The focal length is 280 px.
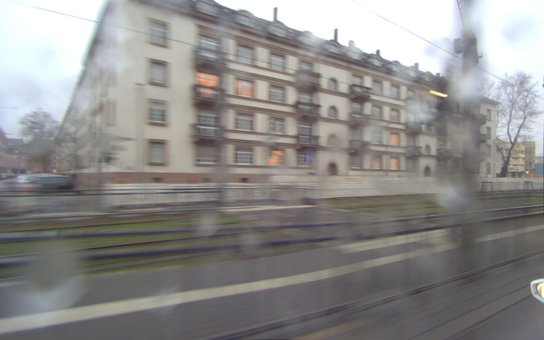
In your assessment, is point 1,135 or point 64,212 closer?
point 64,212

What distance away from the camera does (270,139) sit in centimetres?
1381

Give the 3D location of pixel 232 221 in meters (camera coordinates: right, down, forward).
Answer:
(-1.35, 1.55, 9.09)

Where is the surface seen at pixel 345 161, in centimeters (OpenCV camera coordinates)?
(864, -122, 3371)

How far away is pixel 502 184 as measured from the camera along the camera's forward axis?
30790mm

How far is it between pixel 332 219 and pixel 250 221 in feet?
31.9

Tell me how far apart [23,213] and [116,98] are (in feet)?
44.0

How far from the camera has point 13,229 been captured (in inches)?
292

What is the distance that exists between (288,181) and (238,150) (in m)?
9.78

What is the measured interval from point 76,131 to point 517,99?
8115cm

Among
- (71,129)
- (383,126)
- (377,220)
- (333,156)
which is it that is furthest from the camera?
(71,129)

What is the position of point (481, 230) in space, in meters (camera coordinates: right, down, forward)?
(3.15, 0.85, 4.25)

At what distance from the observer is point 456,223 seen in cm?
397

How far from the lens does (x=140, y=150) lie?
22.3 meters

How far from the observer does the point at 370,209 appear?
40.4 feet

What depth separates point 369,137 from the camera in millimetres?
35771

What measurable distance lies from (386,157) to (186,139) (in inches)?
1037

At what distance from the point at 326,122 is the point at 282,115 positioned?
6060mm

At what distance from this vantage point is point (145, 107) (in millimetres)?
22521

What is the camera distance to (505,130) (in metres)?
55.8

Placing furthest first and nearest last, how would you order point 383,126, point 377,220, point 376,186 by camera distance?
point 383,126, point 376,186, point 377,220

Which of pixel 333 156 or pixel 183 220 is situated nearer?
pixel 183 220
